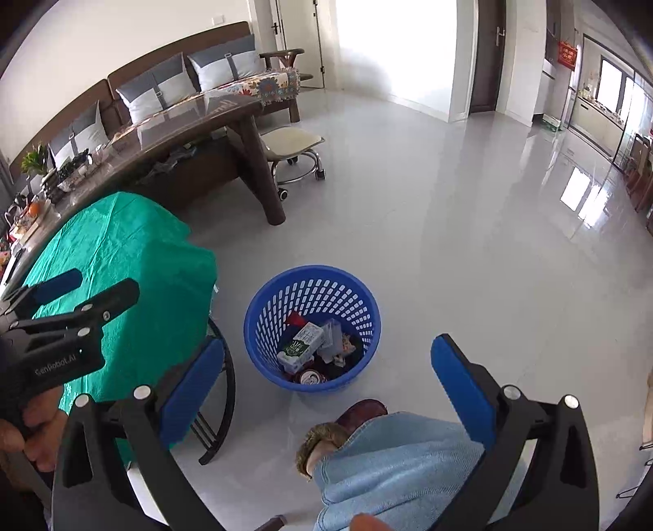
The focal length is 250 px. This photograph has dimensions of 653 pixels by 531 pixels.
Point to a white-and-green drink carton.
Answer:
(302, 340)

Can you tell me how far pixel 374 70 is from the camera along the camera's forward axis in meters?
1.863

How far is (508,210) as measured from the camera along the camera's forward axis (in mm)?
975

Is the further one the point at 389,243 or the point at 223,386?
the point at 389,243

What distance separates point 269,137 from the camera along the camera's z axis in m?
1.021

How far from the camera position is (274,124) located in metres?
1.680

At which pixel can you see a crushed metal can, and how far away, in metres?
[309, 377], 0.567 metres

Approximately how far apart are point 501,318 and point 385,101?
225.3cm

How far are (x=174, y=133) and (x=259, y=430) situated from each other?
2.829 ft

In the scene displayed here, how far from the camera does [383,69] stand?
69.78 inches

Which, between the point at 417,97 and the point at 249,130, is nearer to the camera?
the point at 249,130

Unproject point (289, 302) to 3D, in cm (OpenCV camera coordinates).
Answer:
(-8.3, 7.1, 57.7)

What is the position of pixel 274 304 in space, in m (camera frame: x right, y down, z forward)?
(-0.112, 0.071, 0.536)

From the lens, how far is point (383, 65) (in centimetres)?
173.6

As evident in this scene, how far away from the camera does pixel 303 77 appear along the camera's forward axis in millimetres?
1443

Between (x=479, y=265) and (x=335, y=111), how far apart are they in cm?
173.8

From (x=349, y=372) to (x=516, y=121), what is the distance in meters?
3.398

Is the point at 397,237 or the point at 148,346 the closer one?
the point at 148,346

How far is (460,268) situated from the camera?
2.617 feet
